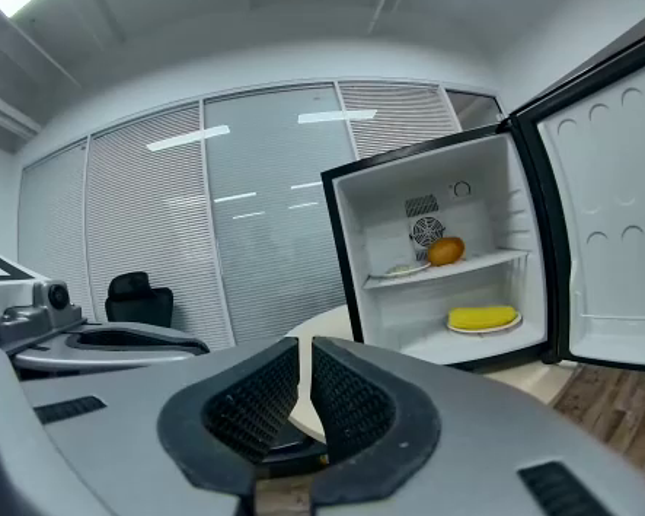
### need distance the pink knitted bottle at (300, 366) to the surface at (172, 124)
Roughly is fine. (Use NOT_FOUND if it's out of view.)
NOT_FOUND

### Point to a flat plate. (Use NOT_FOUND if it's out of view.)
(409, 270)

